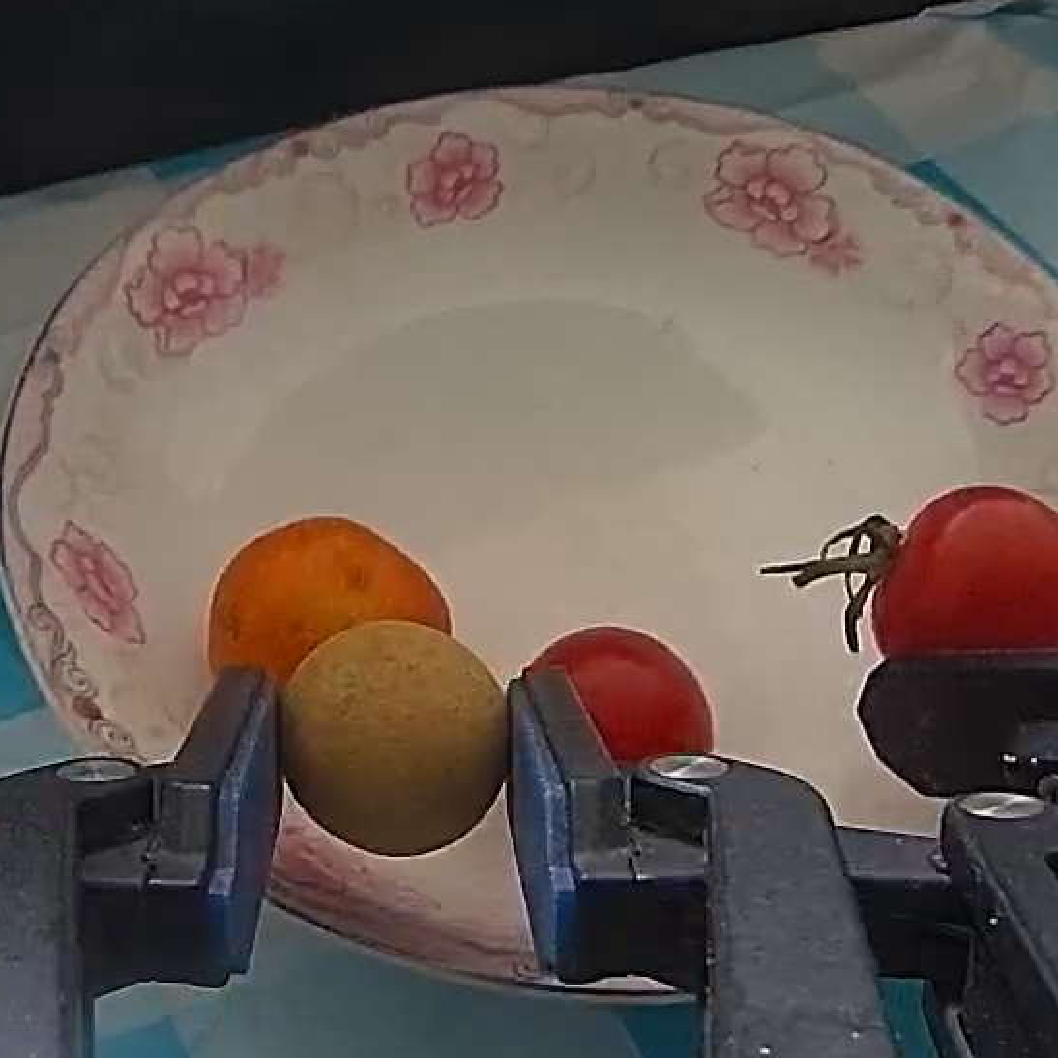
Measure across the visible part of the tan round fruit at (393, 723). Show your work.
Real size ≈ 2.4 cm
Edge pixels: (393, 621), (393, 853)
Size in pixels = 853 - 621 = 232 px
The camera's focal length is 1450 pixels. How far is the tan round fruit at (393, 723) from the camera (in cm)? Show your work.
Depth = focal length * real size / size in pixels = 1450 * 2.4 / 232 = 15.0 cm
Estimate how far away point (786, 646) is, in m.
0.214
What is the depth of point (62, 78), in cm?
28.4
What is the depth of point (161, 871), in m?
0.101
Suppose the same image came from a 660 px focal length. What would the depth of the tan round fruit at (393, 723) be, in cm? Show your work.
Depth = focal length * real size / size in pixels = 660 * 2.4 / 232 = 6.8 cm
